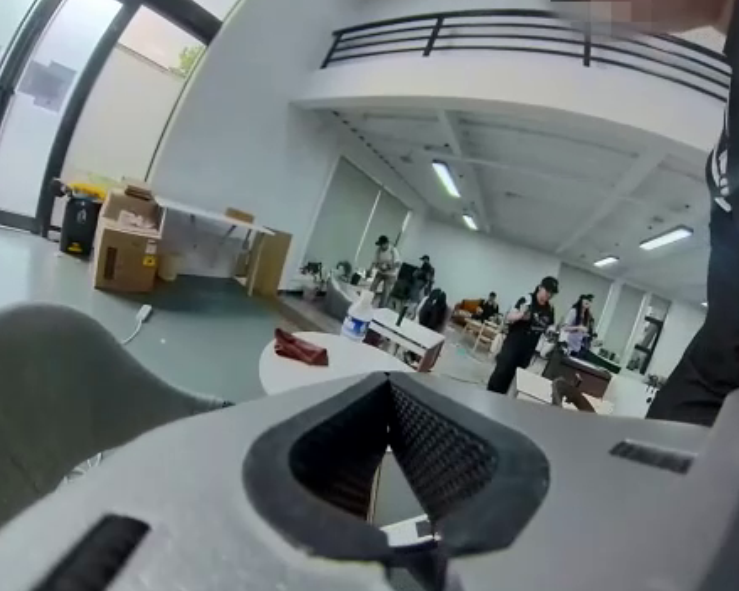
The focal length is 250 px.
**Question:** Where along the depth axis is the surface at (600, 305), counting from the camera?
A: 30 feet B: 65 feet C: 14 feet
**Answer:** C: 14 feet

**Question:** 25 feet — is the surface at (515, 187) closer than that to the camera?
A: Yes B: No
**Answer:** A: Yes

**Question:** What depth would a depth sensor at the camera report for the surface at (275, 367)?
A: 3 feet B: 2 feet
**Answer:** B: 2 feet

**Question:** Taking depth into account, what's the distance between the surface at (515, 187) and the surface at (303, 181)?
A: 16 feet B: 10 feet
**Answer:** B: 10 feet

**Question:** The surface at (563, 182): more than 20 feet from the lens or not?
A: Yes B: No
**Answer:** B: No

**Question:** Is the surface at (322, 169) farther from the camera than the surface at (191, 346), or is it the other way around?
A: the surface at (322, 169) B: the surface at (191, 346)
**Answer:** A: the surface at (322, 169)

